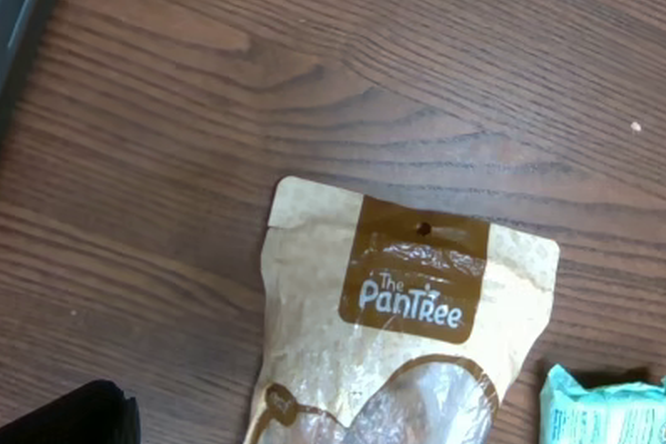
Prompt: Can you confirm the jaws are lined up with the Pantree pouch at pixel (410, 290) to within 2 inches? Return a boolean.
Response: false

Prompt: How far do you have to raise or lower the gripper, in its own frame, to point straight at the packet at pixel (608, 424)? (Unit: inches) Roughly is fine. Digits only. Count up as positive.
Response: -6

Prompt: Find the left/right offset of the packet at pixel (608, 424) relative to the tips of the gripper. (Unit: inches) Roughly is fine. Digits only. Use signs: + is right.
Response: 5

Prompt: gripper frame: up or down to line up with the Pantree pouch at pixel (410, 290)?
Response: down

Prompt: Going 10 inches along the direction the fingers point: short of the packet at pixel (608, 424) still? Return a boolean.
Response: false

